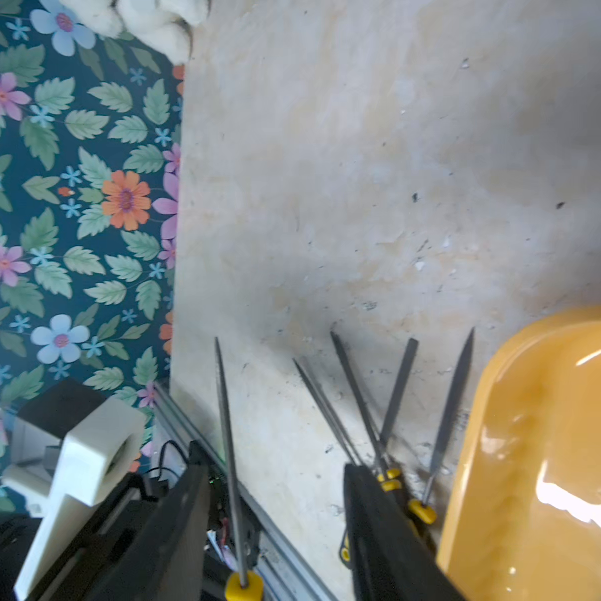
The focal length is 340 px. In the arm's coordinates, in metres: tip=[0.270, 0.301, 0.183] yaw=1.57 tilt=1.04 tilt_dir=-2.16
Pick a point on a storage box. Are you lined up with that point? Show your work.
Storage box: pixel (577, 441)
Going straight down, the gripper lands at: (516, 395)
Gap right in the picture ~ 0.027 m
Gap up in the picture ~ -0.017 m
Picture right, in the arm's axes = (cos(yaw), sin(yaw)) = (cos(1.57), sin(1.57)) = (0.001, 1.000)
Picture up, in the arm's axes = (-sin(yaw), cos(yaw)) = (-1.000, 0.001)
Move = gap right * picture right + gap up * picture up = 0.027 * (0.001, 1.000) + (-0.017) * (-1.000, 0.001) = (0.017, 0.027) m
New position = tip + move = (0.270, 0.301) + (0.017, 0.027) = (0.287, 0.328) m
Length of the move = sqrt(0.017**2 + 0.027**2) = 0.032 m
Lined up (within 0.02 m)? 0.032 >= 0.02, so no
